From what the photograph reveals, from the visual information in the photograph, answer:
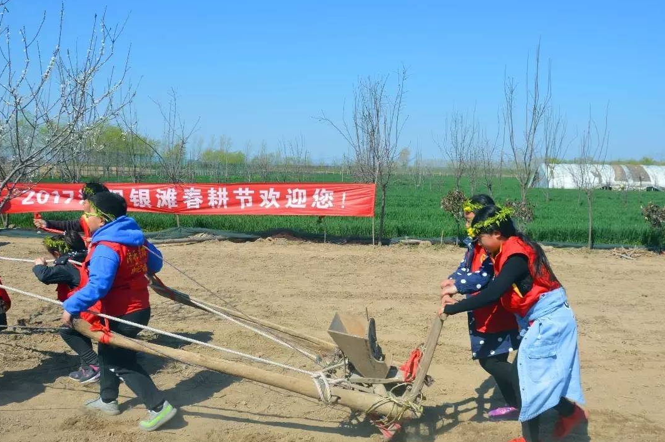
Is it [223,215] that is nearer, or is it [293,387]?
[293,387]

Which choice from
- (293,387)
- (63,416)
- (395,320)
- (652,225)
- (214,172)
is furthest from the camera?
(214,172)

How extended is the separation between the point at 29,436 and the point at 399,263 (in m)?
6.92

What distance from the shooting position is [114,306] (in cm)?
394

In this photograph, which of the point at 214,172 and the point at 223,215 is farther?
the point at 214,172

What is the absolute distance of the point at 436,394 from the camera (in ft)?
15.0

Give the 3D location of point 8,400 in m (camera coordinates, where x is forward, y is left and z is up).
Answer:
(4.40, 2.32, -1.29)

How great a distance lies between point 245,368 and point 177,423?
855 millimetres

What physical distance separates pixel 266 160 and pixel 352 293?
2164 centimetres

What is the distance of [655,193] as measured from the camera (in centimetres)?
3870

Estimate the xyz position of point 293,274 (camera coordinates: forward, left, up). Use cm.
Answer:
(891, 58, -78)

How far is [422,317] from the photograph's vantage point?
661 centimetres

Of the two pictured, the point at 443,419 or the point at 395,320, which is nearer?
the point at 443,419

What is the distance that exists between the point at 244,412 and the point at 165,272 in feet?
16.1

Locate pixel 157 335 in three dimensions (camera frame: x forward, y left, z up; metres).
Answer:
(5.80, 1.66, -1.09)

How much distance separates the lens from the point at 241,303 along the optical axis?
7076 mm

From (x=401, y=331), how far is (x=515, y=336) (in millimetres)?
2310

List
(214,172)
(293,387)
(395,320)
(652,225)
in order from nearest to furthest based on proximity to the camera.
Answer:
1. (293,387)
2. (395,320)
3. (652,225)
4. (214,172)

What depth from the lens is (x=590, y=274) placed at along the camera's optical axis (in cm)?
929

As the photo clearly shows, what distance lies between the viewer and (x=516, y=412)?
13.7ft

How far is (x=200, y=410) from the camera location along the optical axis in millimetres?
4293

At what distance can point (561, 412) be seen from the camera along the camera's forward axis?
3.68 meters

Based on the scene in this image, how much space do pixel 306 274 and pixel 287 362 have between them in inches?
148
